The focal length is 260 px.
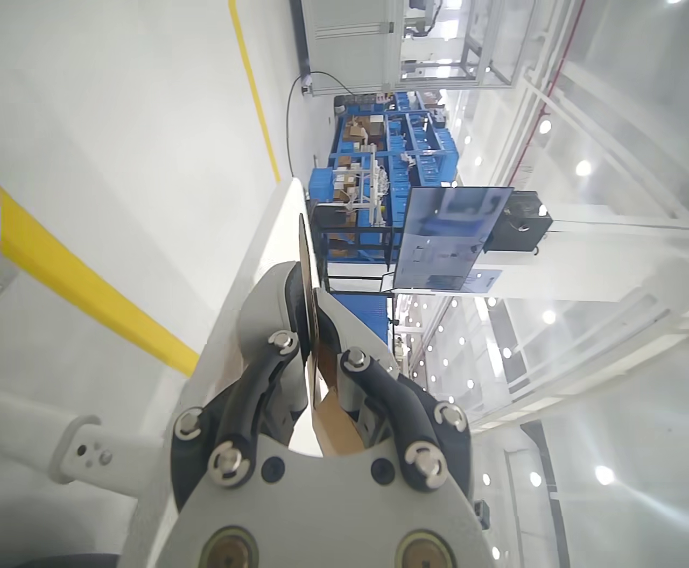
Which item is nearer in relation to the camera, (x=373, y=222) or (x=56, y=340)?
(x=56, y=340)

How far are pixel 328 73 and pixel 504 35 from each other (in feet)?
5.408

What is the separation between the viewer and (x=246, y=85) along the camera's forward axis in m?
1.376

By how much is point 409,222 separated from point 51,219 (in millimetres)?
2336

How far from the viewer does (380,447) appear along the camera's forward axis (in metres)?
0.065

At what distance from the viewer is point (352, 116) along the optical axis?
479.5 cm

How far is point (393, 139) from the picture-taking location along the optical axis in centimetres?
444.1

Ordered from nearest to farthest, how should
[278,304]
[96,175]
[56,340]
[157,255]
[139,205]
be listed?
1. [278,304]
2. [56,340]
3. [96,175]
4. [139,205]
5. [157,255]

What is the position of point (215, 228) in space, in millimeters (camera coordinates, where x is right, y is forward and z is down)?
(-528, 1182, -278)

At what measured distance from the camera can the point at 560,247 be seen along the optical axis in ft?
11.707

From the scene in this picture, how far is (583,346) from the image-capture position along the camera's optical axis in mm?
3776

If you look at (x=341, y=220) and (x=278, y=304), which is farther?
(x=341, y=220)

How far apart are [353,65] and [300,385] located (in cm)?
295.5

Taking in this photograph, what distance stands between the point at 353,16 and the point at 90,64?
2240 millimetres

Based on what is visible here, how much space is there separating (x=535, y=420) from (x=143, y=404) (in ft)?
20.539

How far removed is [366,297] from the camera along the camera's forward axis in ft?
14.369

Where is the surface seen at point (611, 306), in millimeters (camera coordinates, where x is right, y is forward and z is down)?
(4133, 3491, 260)

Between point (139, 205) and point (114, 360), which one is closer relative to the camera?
point (114, 360)

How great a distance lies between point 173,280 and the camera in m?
0.926

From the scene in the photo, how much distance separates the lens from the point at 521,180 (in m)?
4.508

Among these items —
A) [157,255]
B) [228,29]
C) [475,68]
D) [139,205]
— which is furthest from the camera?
[475,68]

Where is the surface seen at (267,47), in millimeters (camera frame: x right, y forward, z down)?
(-391, 1557, -1543)

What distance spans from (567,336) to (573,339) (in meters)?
0.123
